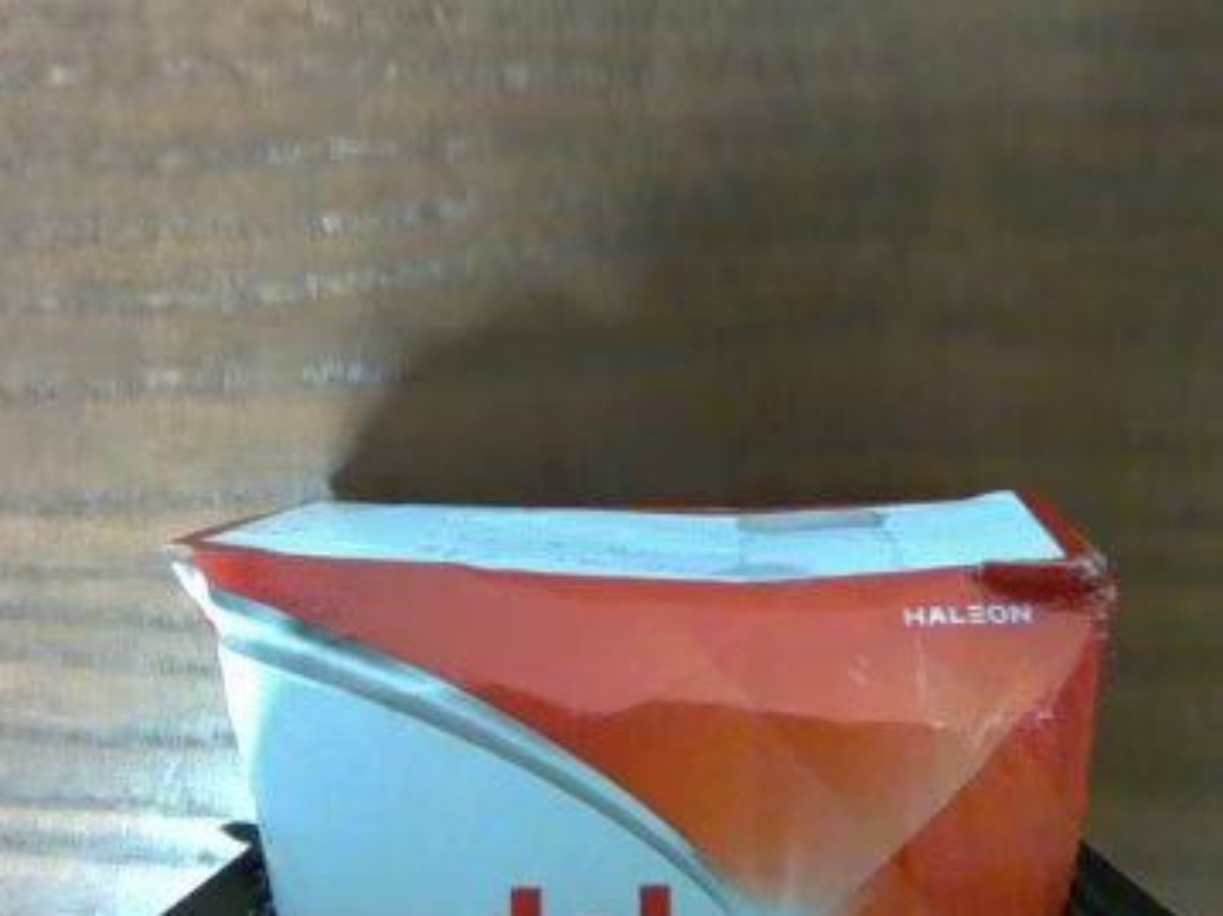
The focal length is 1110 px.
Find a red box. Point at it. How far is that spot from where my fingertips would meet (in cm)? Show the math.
Where the fingertips would meet: at (672, 905), depth ≈ 9.5 cm
Red box: at (614, 692), depth ≈ 7.7 cm
Forward = object depth − fingertip depth = 7.7 − 9.5 = -1.8 cm
Right of the fingertips ≈ -0.4 cm
Down from the fingertips ≈ -2.1 cm
Distance = √(forward² + right² + down²) = √((-1.8)² + (-0.4)² + (-2.1)²) = 2.8 cm
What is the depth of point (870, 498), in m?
0.11
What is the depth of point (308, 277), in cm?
11.0
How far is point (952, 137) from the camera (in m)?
0.11
